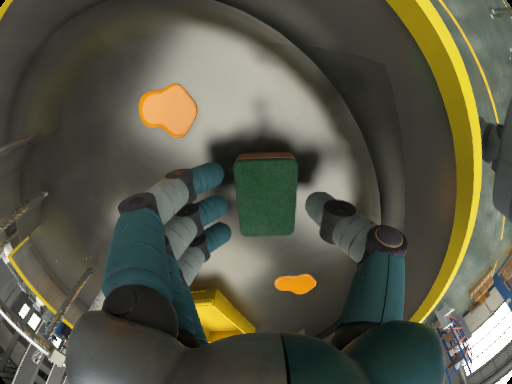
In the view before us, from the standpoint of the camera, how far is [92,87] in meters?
0.169

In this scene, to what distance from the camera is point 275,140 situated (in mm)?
205

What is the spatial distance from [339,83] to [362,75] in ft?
0.192

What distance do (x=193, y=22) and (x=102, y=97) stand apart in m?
0.156

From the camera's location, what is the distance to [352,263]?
0.952ft

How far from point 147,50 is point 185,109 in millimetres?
97

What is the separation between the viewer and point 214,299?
0.989ft

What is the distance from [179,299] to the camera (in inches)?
3.54

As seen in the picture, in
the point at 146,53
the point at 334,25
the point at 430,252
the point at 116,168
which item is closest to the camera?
the point at 334,25

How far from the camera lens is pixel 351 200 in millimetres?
235

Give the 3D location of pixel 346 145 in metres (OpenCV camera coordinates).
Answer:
(0.107, -0.055, 0.204)

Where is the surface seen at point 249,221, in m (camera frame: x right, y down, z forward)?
(-0.007, 0.034, 0.215)

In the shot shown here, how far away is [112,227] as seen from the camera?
27.4 centimetres

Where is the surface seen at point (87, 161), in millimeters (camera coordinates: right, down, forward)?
(-271, -49, 219)

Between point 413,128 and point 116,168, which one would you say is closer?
point 413,128

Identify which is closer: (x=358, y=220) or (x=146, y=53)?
(x=358, y=220)

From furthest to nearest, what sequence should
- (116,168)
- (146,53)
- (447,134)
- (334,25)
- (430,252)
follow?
(116,168)
(146,53)
(430,252)
(334,25)
(447,134)

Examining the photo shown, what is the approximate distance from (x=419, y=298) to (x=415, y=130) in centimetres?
21.7

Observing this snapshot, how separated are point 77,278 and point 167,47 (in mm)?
735

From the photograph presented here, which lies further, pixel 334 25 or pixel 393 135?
pixel 393 135

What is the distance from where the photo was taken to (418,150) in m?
0.113

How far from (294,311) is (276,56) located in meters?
0.460

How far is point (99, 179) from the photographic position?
0.761 feet
